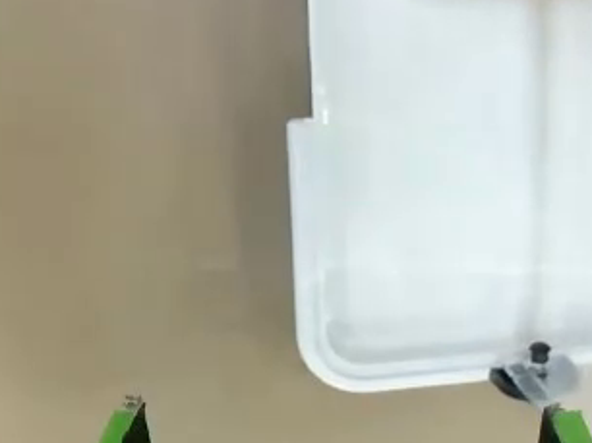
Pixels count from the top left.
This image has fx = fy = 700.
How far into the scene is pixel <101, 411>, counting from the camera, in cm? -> 47.6 cm
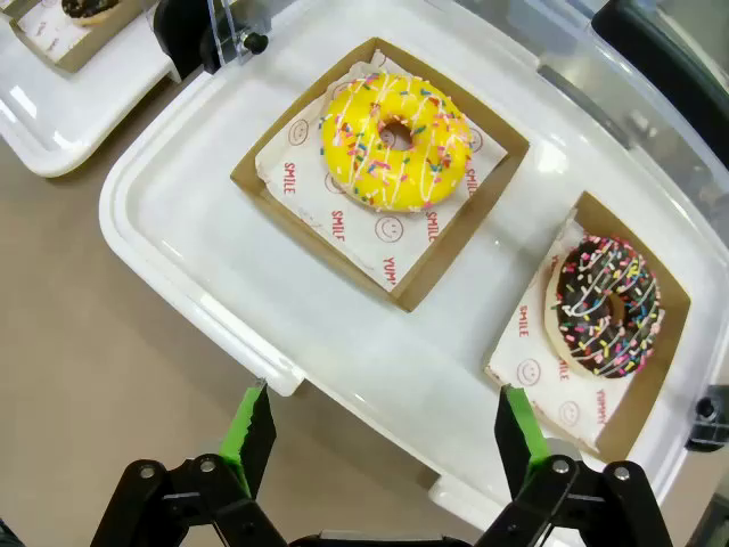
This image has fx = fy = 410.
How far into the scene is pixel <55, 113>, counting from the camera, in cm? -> 24.1 cm
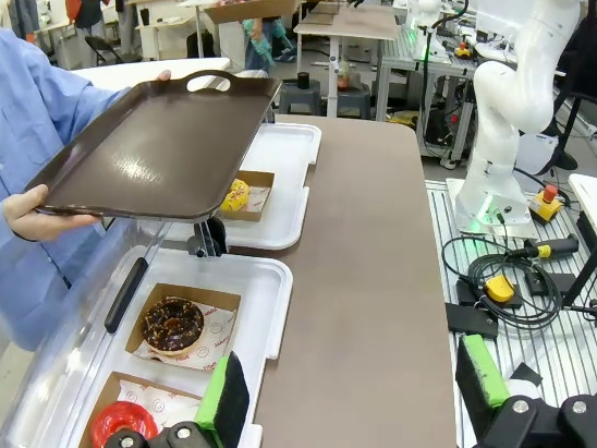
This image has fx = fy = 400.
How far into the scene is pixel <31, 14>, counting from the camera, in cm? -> 297.4 cm
